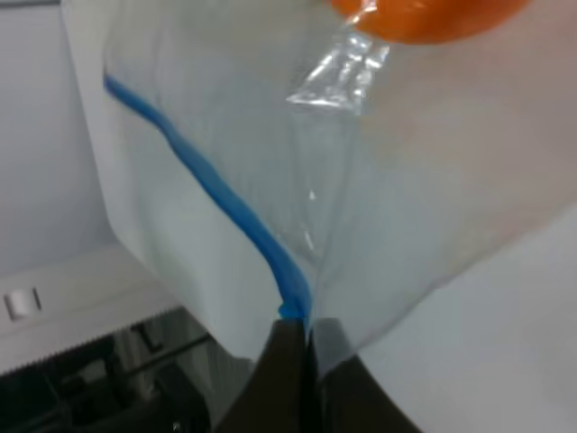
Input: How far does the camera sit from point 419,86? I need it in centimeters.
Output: Its depth is about 22.5 centimeters.
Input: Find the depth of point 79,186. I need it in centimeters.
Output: It's roughly 81.1 centimeters from the lens.
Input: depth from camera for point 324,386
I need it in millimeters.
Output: Estimated at 90 millimeters.
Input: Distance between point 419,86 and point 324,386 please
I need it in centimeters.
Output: About 16.6 centimeters apart.
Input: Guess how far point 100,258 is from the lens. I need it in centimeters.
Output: 101.7 centimeters.
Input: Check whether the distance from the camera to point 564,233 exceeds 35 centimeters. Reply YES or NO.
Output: NO
